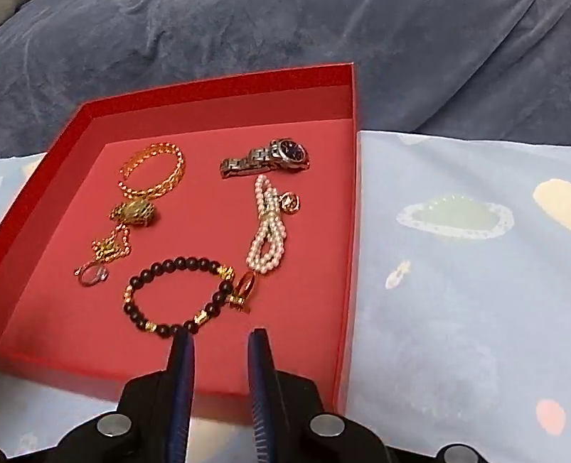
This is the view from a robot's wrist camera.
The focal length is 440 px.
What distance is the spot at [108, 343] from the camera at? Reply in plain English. 24.3 centimeters, roughly.
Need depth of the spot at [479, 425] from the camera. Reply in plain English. Depth: 17.6 centimeters.
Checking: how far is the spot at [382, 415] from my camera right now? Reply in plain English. Looks like 19.0 centimeters.
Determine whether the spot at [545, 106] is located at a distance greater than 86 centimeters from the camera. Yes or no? no
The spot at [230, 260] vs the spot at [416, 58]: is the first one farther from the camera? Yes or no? no
